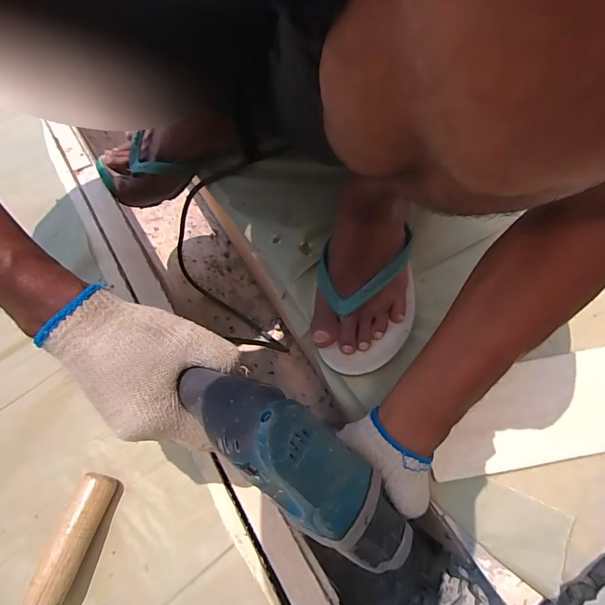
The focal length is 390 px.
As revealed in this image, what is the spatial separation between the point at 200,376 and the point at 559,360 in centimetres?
39.1

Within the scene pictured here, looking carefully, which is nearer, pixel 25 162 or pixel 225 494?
pixel 225 494

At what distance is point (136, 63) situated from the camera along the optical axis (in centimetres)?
44.6

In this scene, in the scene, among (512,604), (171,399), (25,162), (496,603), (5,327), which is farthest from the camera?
(25,162)

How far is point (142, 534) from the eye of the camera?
0.38m

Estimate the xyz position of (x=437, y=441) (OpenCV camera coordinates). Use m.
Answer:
(0.121, 0.125, 0.352)

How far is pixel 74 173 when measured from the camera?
0.55 meters

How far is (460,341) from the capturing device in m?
0.33

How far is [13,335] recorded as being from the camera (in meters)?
0.46

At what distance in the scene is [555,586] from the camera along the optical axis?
34.5cm

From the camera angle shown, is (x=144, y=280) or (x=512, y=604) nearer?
(x=512, y=604)

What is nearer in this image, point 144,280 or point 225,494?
point 225,494

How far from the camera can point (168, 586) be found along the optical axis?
361 mm

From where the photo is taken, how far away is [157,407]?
0.27 m

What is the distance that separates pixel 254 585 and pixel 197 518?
0.266ft

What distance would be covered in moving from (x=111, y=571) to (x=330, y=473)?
254 mm

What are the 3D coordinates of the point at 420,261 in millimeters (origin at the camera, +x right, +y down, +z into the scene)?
(149, -51, 493)

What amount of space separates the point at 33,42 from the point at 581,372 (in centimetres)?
63.3

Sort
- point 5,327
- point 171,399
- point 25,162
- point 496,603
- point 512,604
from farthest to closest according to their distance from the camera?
point 25,162
point 5,327
point 496,603
point 512,604
point 171,399

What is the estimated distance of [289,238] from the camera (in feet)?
1.64

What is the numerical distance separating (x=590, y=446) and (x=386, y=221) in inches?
12.37

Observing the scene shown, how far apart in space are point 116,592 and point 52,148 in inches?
22.16

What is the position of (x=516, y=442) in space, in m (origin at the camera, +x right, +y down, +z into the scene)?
(0.222, 0.145, 0.405)
